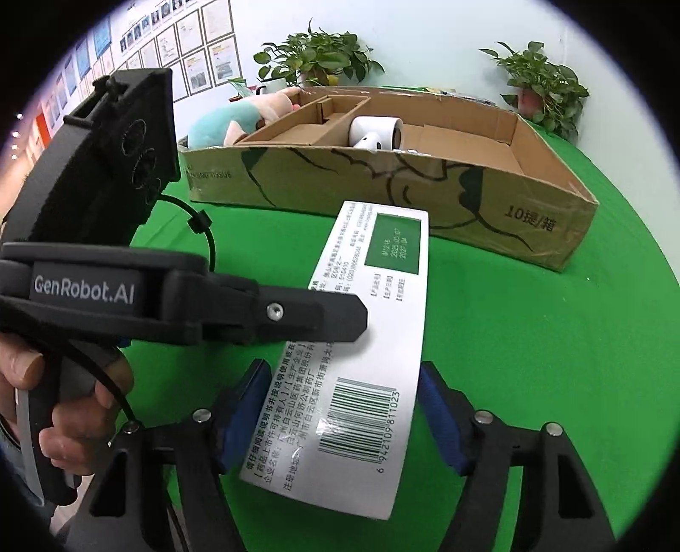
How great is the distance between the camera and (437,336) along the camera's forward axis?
152mm

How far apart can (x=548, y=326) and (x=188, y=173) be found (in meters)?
0.38

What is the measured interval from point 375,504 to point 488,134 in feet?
1.79

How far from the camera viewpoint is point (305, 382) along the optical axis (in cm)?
11.0

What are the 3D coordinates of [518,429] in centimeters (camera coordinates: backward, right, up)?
(-6.6, 6.1, -4.7)

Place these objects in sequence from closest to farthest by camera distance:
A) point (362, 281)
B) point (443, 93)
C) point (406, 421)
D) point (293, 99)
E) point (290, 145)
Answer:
point (406, 421), point (362, 281), point (290, 145), point (293, 99), point (443, 93)

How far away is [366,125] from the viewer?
261 mm

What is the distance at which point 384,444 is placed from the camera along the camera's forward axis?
93 millimetres

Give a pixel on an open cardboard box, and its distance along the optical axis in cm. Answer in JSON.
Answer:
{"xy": [425, 200], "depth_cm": 18.4}

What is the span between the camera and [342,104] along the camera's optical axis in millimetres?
358

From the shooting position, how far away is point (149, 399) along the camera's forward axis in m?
0.13

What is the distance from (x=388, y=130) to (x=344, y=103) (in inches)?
7.01

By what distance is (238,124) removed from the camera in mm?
220

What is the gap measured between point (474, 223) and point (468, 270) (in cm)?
3.8

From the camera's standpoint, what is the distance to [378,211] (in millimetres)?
175

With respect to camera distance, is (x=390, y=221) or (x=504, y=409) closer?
(x=504, y=409)

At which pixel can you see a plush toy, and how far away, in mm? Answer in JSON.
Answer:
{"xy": [238, 119], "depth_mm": 221}

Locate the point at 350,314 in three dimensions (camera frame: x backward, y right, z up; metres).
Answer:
(-0.108, 0.004, -0.009)

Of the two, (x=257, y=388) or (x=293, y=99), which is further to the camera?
(x=293, y=99)
